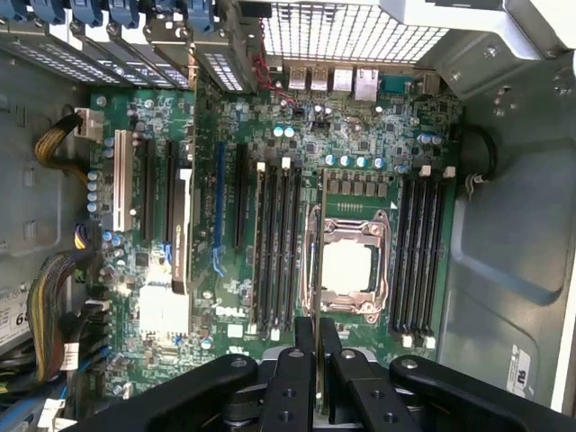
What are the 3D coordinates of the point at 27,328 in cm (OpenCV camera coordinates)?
(-19.5, 8.1, 26.3)

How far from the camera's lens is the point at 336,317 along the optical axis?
1.048 ft

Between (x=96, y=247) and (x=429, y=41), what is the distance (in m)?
0.302

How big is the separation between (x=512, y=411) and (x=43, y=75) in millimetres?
329

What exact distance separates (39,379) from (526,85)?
1.228 ft

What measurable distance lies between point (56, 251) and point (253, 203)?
165 millimetres

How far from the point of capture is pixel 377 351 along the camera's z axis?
322 millimetres

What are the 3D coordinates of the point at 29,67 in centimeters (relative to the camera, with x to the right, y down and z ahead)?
(-18.1, -10.6, 24.5)

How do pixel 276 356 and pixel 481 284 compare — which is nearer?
pixel 276 356

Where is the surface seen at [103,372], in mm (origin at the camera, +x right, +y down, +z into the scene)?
(-172, 142, 328)

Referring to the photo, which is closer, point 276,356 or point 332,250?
point 276,356

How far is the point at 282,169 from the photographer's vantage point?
0.991 feet

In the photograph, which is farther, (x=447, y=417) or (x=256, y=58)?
(x=256, y=58)

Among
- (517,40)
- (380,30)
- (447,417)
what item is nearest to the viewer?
(447,417)

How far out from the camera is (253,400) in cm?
9.6

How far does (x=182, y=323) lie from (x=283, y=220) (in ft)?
0.422

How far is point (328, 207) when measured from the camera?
31.0 centimetres

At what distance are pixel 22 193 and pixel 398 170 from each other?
0.939 ft

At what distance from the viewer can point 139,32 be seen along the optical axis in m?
0.197

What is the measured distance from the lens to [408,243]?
312mm

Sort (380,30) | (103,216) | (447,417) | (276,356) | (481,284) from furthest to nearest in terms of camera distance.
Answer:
(103,216), (481,284), (380,30), (276,356), (447,417)

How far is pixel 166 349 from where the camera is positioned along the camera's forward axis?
32.7 cm

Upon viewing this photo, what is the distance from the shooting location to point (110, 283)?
32.1 cm
